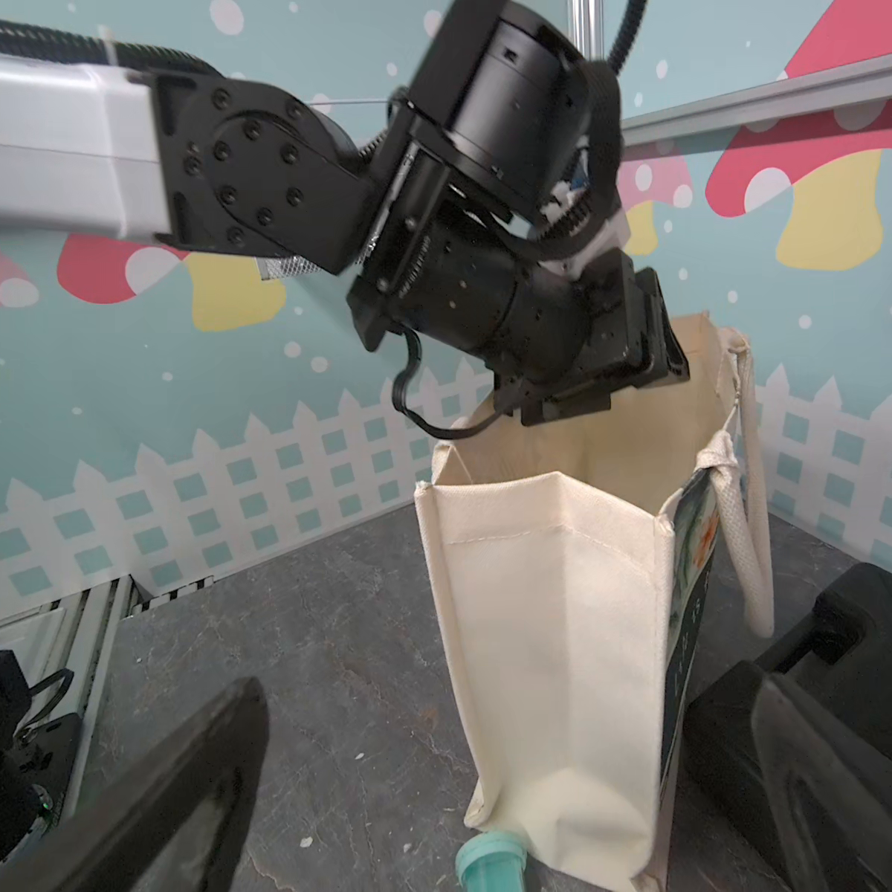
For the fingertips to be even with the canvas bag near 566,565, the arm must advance 0.130 m.
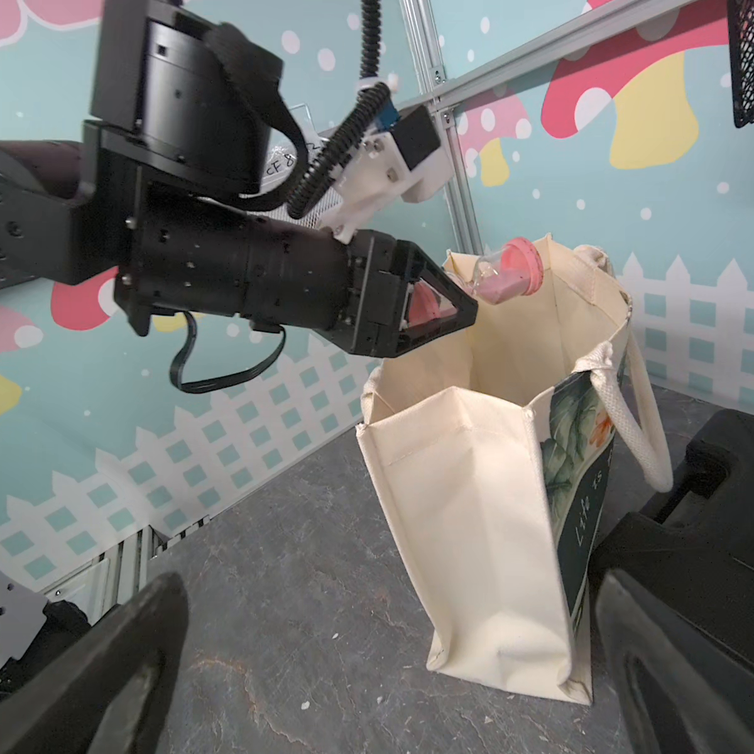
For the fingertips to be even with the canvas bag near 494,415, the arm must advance 0.144 m.
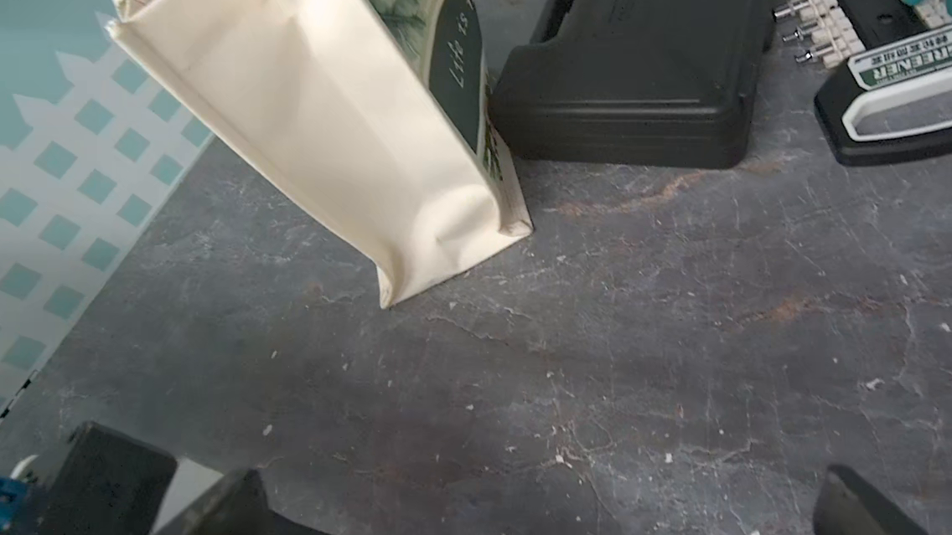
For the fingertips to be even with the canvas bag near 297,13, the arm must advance 0.245 m.
